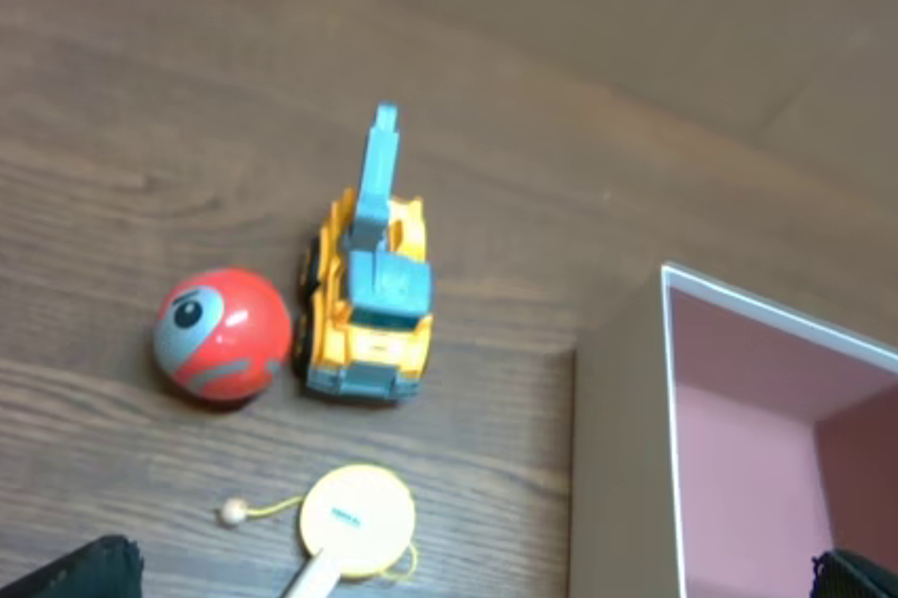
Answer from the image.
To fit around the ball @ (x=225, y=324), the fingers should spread 2.2 inches.
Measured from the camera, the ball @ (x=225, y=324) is 11.1 inches away.
